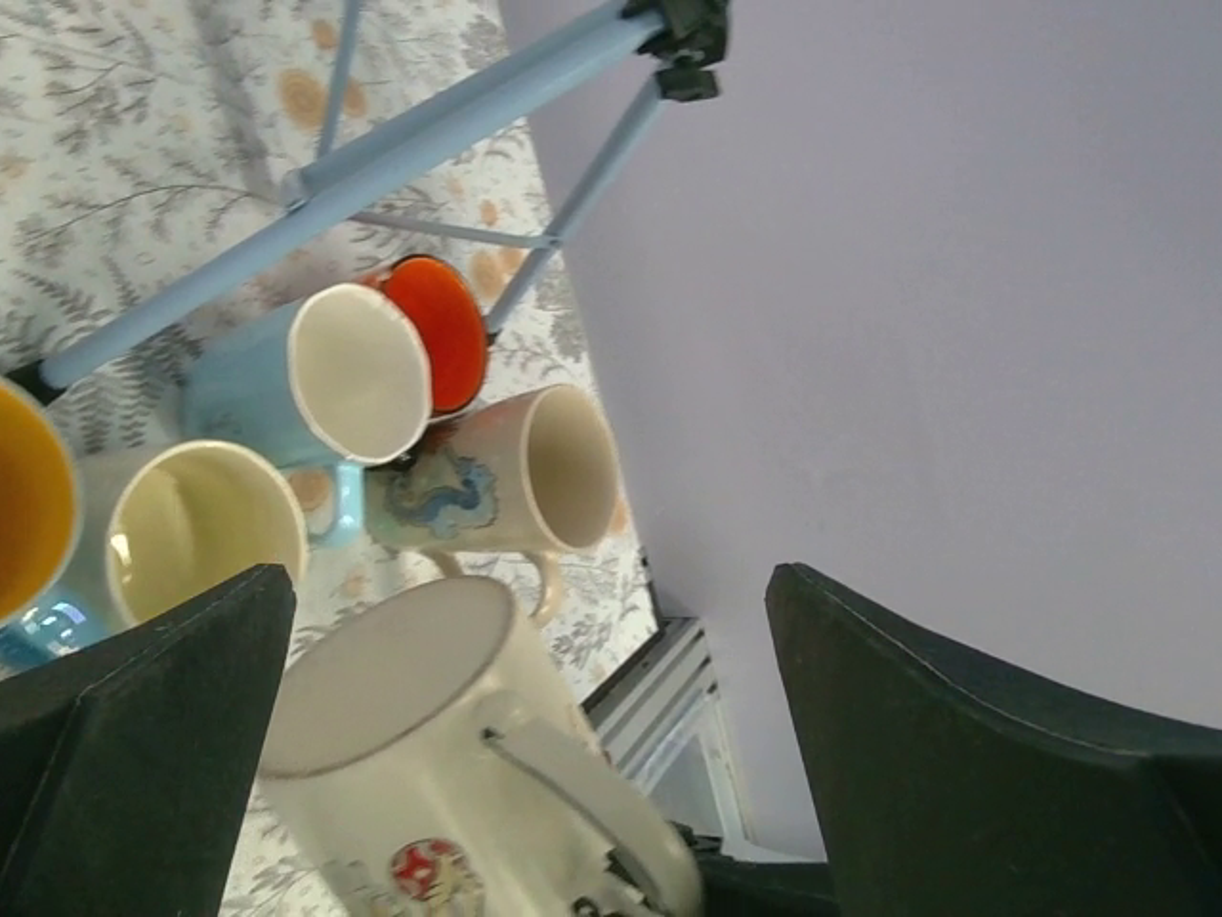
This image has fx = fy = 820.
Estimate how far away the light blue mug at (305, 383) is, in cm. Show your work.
Real size ≈ 8.9 cm
Opposite edges: (243, 329), (392, 460)
Size in pixels = sqrt((392 - 243)^2 + (460 - 329)^2) = 198 px
Depth = focal length * real size / size in pixels = 820 * 8.9 / 198 = 36.9 cm
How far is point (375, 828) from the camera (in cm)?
22.9
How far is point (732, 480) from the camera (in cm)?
76.7
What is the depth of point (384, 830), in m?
0.23
